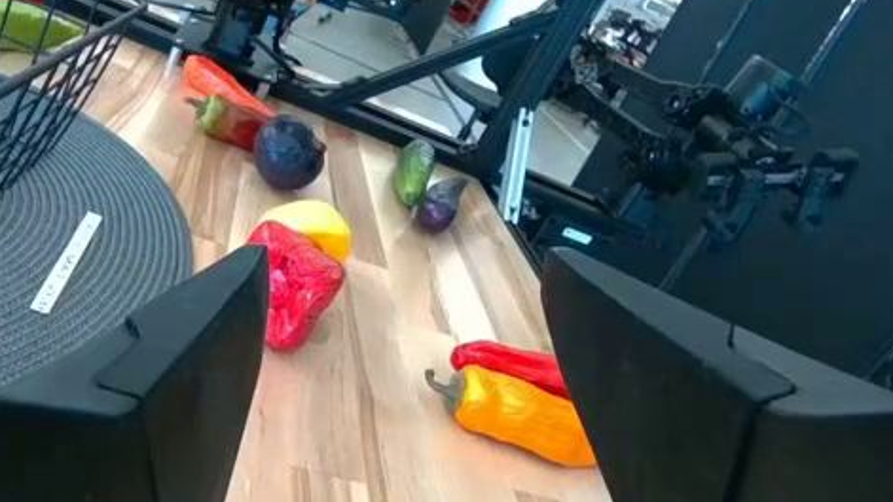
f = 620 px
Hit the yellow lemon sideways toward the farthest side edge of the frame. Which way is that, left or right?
right
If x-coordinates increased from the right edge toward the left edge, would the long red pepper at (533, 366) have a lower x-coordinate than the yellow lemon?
yes
